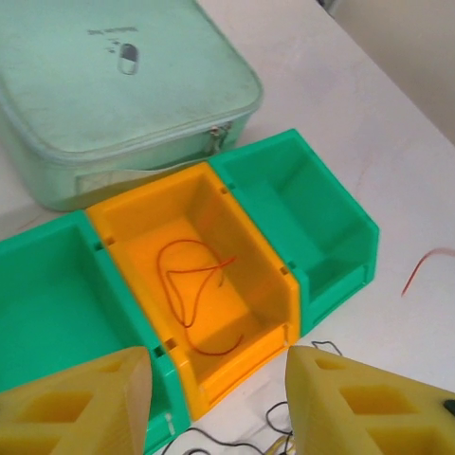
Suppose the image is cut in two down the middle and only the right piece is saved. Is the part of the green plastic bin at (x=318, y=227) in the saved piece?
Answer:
yes
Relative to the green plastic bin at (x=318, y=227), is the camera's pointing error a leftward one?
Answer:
yes
